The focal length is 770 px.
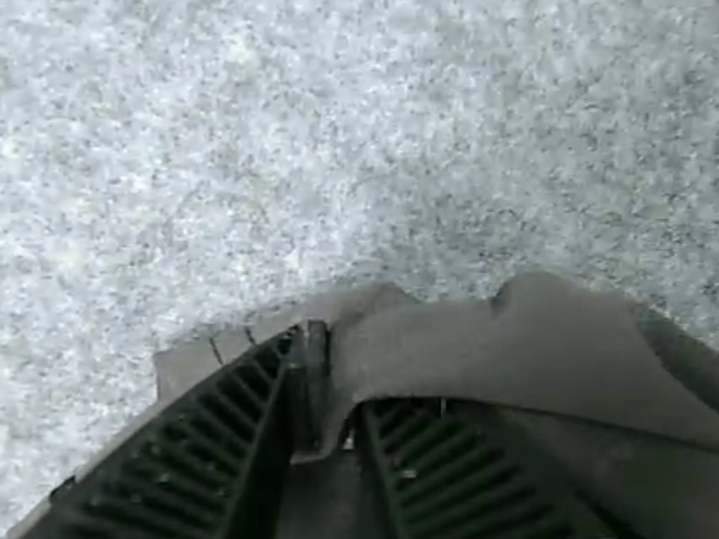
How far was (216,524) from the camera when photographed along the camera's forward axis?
89mm

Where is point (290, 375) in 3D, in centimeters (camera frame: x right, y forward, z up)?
(-1.0, 11.9, -1.6)

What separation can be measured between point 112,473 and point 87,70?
8.0cm

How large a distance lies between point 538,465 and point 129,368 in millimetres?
89

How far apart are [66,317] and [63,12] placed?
5.8 centimetres

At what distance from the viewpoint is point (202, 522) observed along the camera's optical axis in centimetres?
8.8

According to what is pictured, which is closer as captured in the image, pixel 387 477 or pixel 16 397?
pixel 387 477

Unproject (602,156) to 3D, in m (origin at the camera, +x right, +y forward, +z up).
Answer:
(0.044, 0.139, 0.020)

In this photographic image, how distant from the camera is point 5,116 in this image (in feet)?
0.47

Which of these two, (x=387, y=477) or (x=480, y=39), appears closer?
(x=387, y=477)

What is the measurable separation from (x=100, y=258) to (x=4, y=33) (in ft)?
0.15

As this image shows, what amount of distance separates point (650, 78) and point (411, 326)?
0.202ft

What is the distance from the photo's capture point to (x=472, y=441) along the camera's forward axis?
10.3cm

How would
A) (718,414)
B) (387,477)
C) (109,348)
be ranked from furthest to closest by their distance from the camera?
(109,348) → (718,414) → (387,477)

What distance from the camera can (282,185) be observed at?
0.14 m

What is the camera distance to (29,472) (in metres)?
0.16

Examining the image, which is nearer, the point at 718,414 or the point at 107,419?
the point at 718,414

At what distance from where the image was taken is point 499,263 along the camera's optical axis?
0.14m

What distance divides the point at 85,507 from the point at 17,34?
9.3cm

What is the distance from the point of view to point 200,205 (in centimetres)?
14.6

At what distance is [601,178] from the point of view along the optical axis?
0.459 feet

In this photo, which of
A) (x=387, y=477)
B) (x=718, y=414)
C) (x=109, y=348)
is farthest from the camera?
(x=109, y=348)

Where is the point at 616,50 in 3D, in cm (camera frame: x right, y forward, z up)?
(4.5, 13.4, 3.9)
